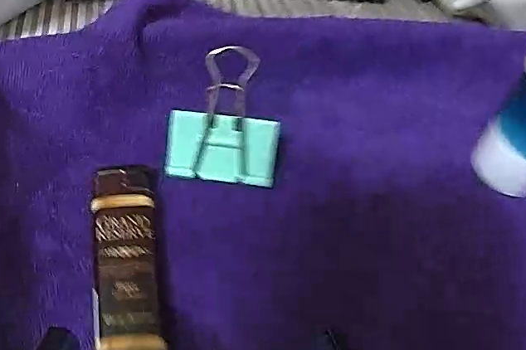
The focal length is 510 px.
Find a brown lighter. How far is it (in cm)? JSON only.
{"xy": [128, 272], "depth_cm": 16.7}
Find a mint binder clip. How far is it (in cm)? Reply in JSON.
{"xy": [222, 146], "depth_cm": 19.5}
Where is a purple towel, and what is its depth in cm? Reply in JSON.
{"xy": [371, 263], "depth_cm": 18.6}
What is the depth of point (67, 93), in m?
0.202
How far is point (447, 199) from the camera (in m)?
0.206
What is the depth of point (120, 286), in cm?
16.5
